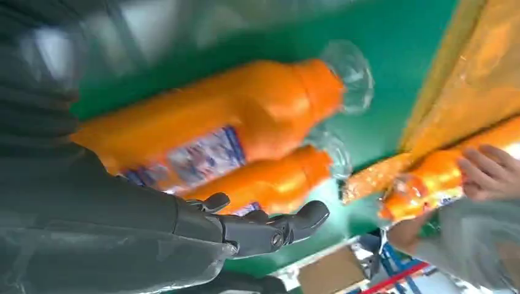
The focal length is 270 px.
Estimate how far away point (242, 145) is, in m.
0.202
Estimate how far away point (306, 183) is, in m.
0.298
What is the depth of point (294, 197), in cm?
30.0
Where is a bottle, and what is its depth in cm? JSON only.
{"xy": [226, 122], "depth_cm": 19.0}
